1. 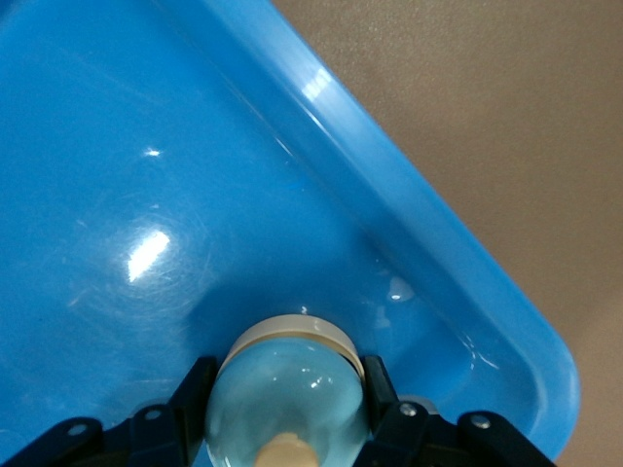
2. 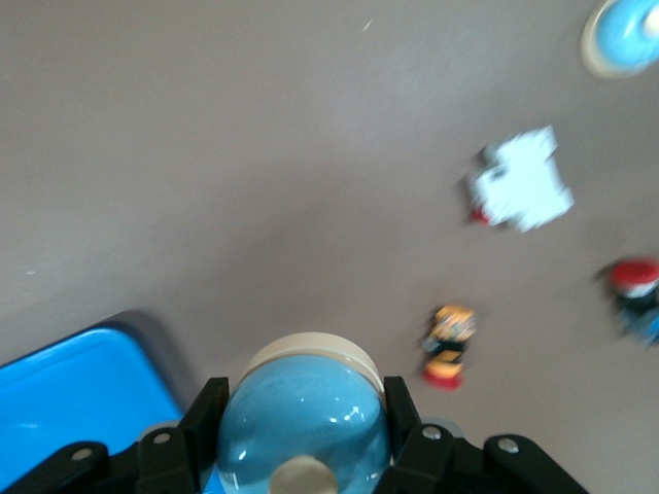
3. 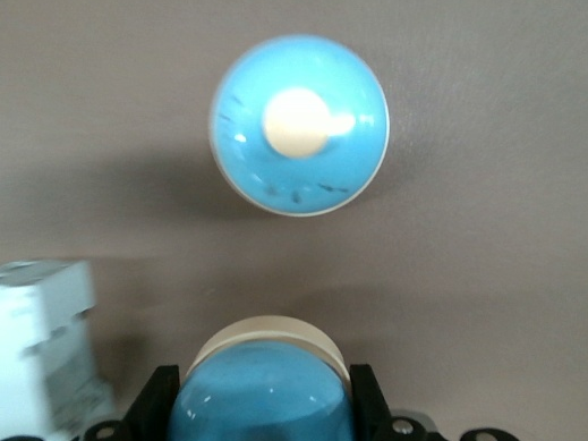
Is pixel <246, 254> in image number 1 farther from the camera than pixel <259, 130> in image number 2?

no

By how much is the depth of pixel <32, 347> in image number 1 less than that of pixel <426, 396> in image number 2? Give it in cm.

28.5 centimetres

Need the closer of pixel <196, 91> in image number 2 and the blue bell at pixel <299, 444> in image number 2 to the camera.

the blue bell at pixel <299, 444> in image number 2

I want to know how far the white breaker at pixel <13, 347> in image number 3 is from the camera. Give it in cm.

15.3 centimetres

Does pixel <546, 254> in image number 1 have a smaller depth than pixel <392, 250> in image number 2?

yes

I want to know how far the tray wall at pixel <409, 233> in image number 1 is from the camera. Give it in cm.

11.5 centimetres

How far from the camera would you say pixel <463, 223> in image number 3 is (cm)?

17.2 centimetres

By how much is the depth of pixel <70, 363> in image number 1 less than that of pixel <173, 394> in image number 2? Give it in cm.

28.4 centimetres

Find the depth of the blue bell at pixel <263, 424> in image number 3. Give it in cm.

11.9 centimetres

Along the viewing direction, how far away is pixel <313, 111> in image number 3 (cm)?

13.0 centimetres

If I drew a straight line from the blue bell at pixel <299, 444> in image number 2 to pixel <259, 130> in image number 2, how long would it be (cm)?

30.2 centimetres

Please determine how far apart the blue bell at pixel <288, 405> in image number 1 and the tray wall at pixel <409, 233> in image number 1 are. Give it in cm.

6.7 centimetres

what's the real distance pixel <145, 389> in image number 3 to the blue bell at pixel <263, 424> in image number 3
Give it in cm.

4.2 centimetres

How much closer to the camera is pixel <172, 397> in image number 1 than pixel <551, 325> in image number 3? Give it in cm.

5.3 centimetres

